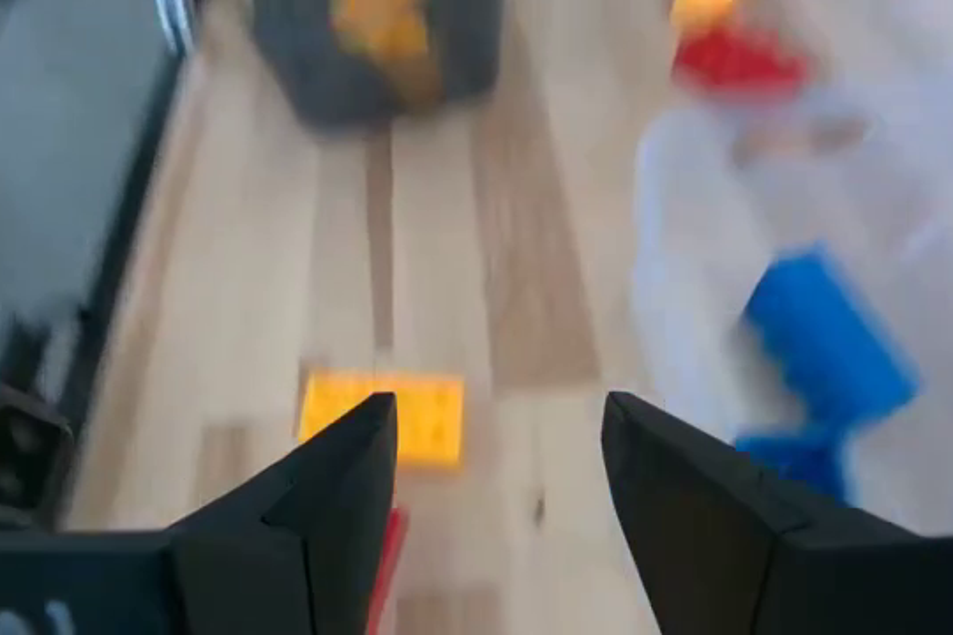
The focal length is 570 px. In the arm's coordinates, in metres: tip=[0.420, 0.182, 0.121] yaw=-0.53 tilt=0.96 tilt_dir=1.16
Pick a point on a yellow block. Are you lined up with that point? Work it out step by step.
Yellow block: at (431, 422)
Where the gripper would land if lowered straight down: (526, 552)
Error right in the image ≈ -0.032 m
Error up in the image ≈ 0.044 m
Image right, in the arm's axes = (cos(yaw), sin(yaw)) = (cos(-0.53), sin(-0.53)) = (0.863, -0.506)
Image up, in the arm's axes = (-sin(yaw), cos(yaw)) = (0.506, 0.863)
Move = error right · image right + error up · image up = -0.032 · (0.863, -0.506) + 0.044 · (0.506, 0.863) = (-0.005, 0.054) m
Target = tip + move = (0.420, 0.182) + (-0.005, 0.054) = (0.415, 0.236) m
Distance to move = √((-0.005)² + 0.054²) = 0.054 m
Lined up (within 0.02 m)? 0.054 ≥ 0.02, so no
